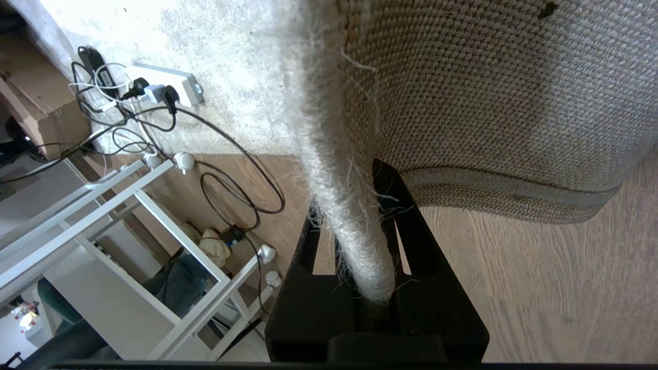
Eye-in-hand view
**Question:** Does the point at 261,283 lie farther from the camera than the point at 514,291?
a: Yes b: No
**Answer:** a

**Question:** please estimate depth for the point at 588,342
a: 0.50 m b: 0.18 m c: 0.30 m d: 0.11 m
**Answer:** a

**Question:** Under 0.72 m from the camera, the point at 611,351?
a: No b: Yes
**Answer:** b

